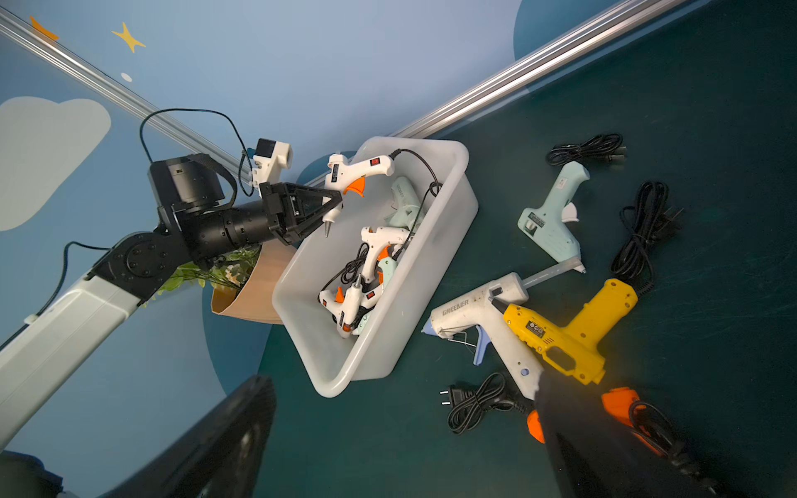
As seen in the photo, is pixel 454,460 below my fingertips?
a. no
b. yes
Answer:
b
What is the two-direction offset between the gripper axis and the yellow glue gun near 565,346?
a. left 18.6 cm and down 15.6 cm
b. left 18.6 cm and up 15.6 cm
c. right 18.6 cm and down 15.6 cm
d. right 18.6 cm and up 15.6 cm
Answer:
c
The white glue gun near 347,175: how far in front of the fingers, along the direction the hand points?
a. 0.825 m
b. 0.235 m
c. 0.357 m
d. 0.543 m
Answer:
c
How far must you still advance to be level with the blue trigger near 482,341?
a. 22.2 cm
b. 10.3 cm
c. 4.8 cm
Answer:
a
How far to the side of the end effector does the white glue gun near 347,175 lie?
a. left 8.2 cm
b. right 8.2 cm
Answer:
a
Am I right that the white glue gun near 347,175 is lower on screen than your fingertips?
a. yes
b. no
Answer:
b
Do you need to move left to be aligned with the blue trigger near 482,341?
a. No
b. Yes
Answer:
a
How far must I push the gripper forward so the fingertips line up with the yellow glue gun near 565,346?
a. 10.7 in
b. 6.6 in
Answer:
b
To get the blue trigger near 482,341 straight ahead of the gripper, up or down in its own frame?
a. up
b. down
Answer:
b
